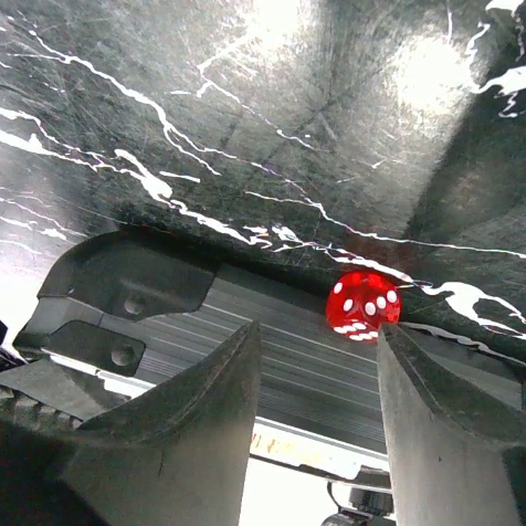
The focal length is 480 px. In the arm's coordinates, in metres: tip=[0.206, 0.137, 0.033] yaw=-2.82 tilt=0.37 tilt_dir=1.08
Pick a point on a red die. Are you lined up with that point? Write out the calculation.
Red die: at (364, 303)
Spot straight below the gripper: (328, 297)
Error right in the image ≈ 0.012 m
Error up in the image ≈ 0.003 m
Image right, in the arm's axes = (cos(yaw), sin(yaw)) = (cos(-2.82), sin(-2.82)) = (-0.949, -0.316)
Image up, in the arm's axes = (-sin(yaw), cos(yaw)) = (0.316, -0.949)
Move = error right × image right + error up × image up = 0.012 × (-0.949, -0.316) + 0.003 × (0.316, -0.949) = (-0.010, -0.007) m
Target = tip + move = (0.206, 0.137) + (-0.010, -0.007) = (0.196, 0.130) m
Distance to move = √((-0.010)² + (-0.007)²) = 0.012 m
Lined up (within 0.02 m)? 0.012 < 0.02, so yes
